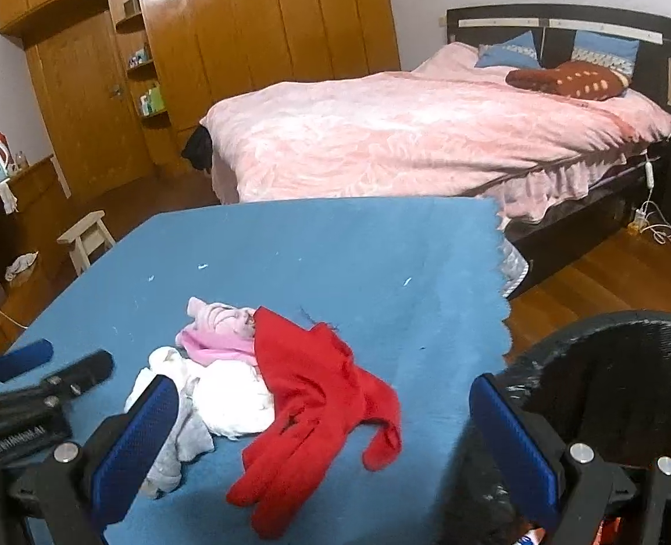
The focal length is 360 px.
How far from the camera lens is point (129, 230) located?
2.015 metres

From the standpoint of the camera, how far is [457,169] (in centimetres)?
70.4

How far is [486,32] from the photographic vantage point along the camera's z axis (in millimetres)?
1977

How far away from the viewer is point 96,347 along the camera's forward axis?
0.318 m

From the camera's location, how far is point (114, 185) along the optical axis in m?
3.083

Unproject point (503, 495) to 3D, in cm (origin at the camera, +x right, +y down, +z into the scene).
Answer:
(8.1, 10.5, 13.1)

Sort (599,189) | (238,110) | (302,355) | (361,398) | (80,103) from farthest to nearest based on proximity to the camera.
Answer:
(80,103) > (238,110) > (599,189) > (302,355) > (361,398)

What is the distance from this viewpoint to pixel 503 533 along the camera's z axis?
4.47 inches

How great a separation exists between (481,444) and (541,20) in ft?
8.190

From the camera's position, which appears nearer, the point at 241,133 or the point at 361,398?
the point at 361,398

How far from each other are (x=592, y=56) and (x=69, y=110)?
13.734 feet

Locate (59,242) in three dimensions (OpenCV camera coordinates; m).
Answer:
(-1.442, -0.167, 1.450)

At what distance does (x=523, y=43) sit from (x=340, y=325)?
7.802ft

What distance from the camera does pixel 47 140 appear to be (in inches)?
99.88

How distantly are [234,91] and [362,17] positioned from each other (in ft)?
4.743

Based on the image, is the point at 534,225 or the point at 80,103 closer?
the point at 534,225

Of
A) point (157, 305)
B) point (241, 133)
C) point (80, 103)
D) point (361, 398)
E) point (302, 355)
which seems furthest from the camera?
point (80, 103)

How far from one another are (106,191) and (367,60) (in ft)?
9.688

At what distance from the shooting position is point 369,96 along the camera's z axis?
4.149 feet

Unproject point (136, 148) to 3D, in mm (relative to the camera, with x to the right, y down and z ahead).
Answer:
(-1973, -1257, 3016)

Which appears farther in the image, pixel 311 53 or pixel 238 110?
pixel 311 53

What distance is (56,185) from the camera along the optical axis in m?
1.719

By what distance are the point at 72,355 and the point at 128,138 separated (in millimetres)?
3467
